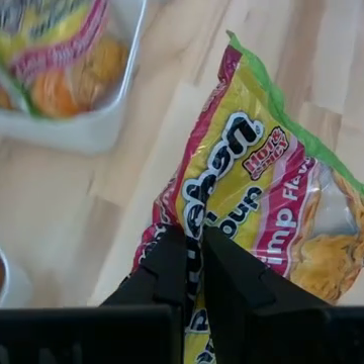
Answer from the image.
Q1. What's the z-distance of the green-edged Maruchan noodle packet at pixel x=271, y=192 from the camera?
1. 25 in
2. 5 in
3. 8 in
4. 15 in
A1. 2

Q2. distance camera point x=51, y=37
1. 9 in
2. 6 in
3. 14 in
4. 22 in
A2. 1

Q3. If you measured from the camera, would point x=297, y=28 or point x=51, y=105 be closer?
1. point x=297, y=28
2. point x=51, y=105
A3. 2

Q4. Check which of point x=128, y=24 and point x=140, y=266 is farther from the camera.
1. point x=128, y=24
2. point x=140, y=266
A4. 1

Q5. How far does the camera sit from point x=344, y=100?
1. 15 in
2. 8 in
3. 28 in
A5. 1

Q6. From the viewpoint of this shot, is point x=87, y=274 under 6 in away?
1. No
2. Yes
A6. 1

